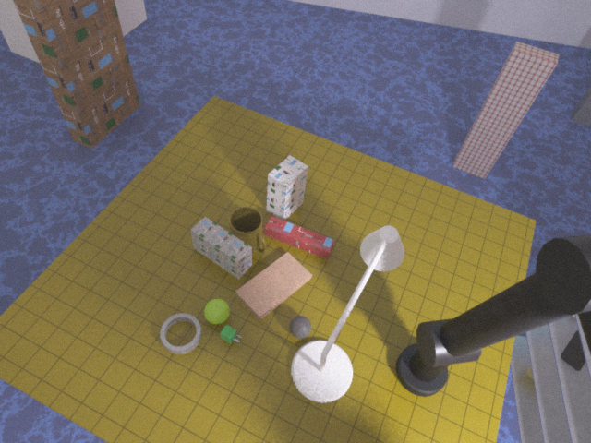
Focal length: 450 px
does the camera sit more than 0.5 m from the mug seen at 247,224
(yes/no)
yes
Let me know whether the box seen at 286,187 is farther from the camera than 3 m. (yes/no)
no
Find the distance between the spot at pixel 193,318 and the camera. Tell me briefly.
Somewhere near 1.12 m.
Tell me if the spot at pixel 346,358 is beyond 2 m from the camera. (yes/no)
no
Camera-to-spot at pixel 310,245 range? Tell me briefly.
Close to 1.26 m.
